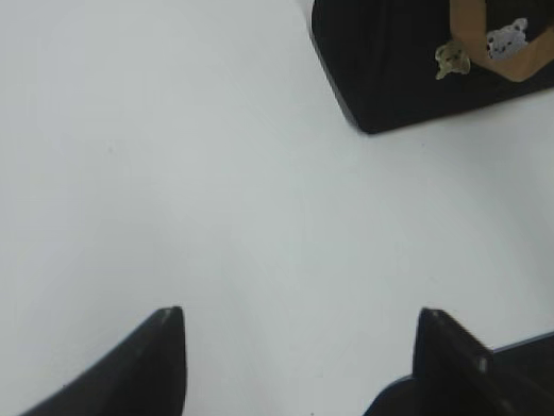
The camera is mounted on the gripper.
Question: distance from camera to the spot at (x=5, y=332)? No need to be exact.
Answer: 39 centimeters

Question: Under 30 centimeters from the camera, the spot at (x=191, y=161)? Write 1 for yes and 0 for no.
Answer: 0

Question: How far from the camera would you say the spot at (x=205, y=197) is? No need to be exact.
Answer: 45 centimeters

